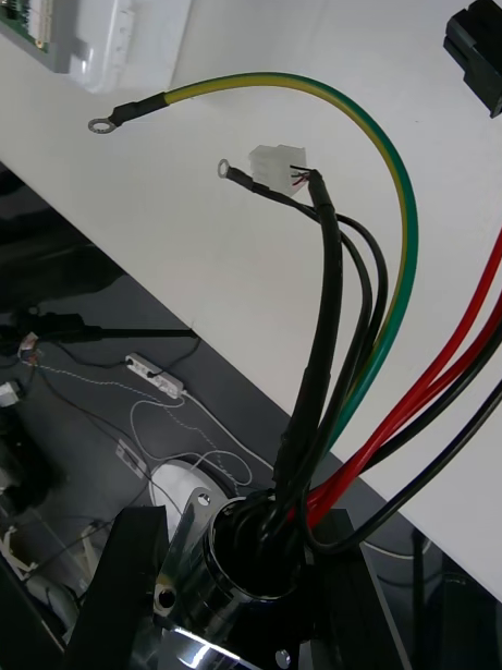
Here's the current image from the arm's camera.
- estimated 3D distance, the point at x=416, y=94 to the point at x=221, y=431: 1.08 m
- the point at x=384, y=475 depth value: 0.48 m
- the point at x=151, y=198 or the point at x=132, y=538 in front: The point at x=132, y=538
